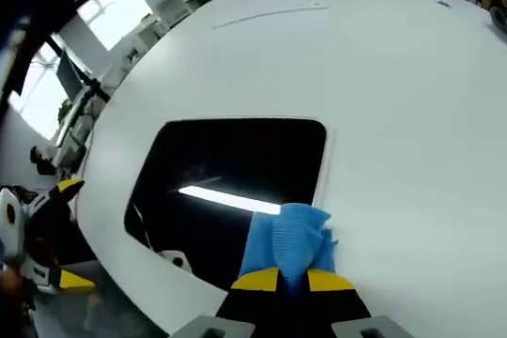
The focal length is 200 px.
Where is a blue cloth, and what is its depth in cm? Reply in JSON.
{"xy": [291, 241], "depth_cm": 10.7}
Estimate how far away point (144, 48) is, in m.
2.782
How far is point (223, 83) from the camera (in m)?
0.247
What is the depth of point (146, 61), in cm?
48.7
